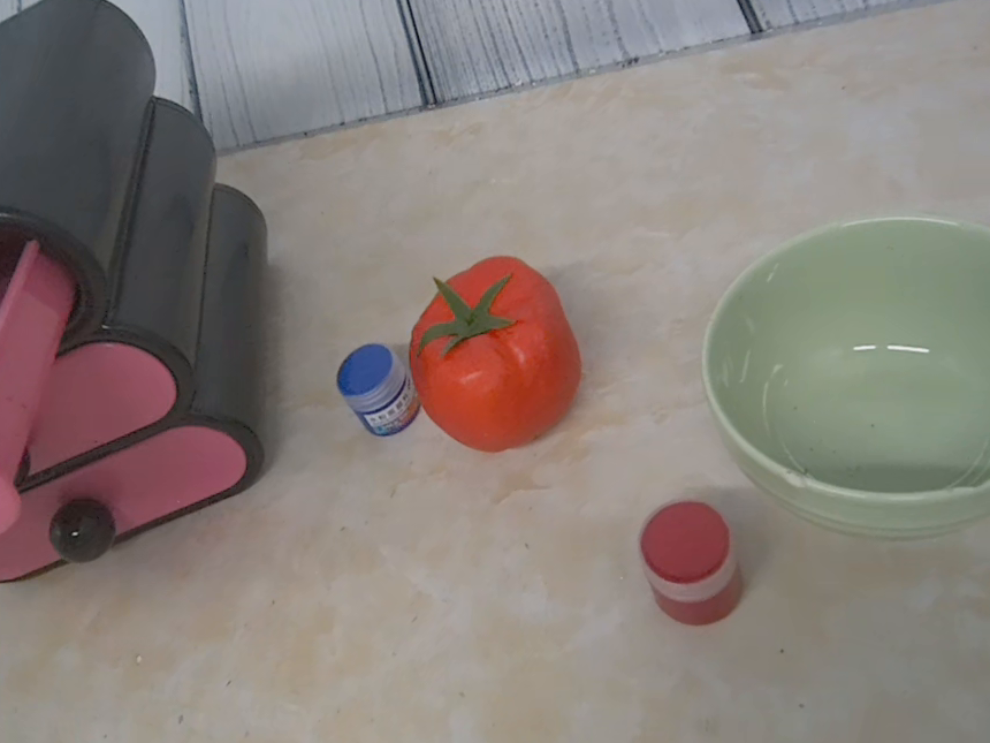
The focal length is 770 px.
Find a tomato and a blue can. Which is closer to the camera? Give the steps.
Tomato: pixel (492, 335), depth ≈ 32.0 cm
Blue can: pixel (377, 379), depth ≈ 37.9 cm
Comparison: 32.0 < 37.9
Closer: tomato
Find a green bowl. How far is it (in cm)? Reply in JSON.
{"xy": [906, 346], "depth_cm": 29.2}
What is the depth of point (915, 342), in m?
0.291
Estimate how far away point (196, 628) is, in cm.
37.0
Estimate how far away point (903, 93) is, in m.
0.397
